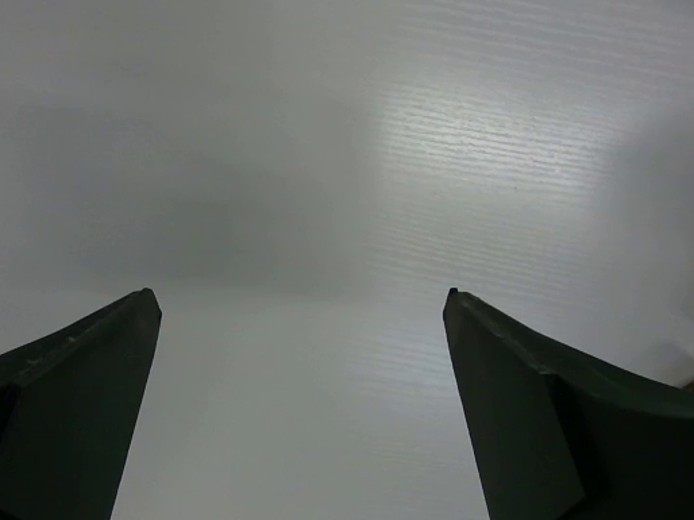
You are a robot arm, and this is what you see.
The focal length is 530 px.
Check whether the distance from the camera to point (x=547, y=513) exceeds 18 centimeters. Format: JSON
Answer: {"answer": false}
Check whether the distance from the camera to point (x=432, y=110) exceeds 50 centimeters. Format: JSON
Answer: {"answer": false}
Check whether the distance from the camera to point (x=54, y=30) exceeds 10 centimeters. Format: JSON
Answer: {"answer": true}
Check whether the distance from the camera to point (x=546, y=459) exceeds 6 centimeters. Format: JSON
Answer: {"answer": true}
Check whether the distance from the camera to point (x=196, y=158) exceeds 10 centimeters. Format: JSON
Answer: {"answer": true}
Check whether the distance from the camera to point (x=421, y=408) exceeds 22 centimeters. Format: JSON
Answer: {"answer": true}
